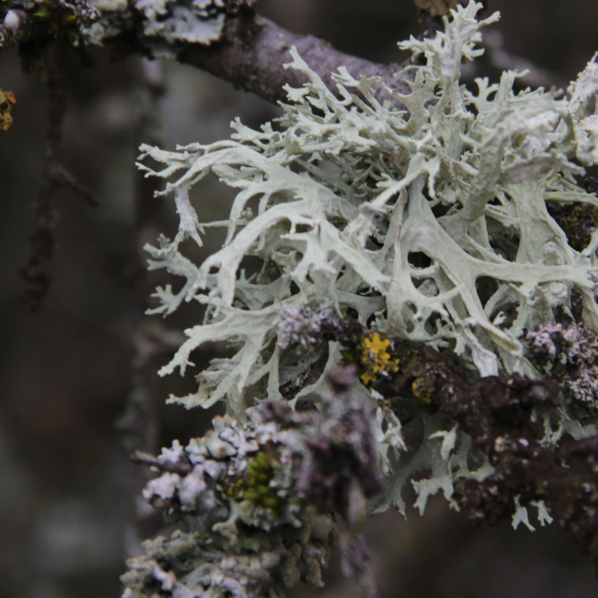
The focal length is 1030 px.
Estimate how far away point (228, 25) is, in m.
0.117
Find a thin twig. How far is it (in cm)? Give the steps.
Position in the image: (49, 190)
Opposite edges: (39, 308), (60, 48)
Size in pixels = √((60 − 39)² + (308 − 48)²) = 261 px
Actual size ≈ 3.1 cm
Depth = focal length × actual size ÷ size in pixels = 1030 × 3.1 ÷ 261 = 12.2 cm
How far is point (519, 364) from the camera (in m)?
0.101
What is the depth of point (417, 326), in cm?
10.0
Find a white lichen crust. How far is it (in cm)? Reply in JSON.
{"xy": [424, 218], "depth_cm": 10.3}
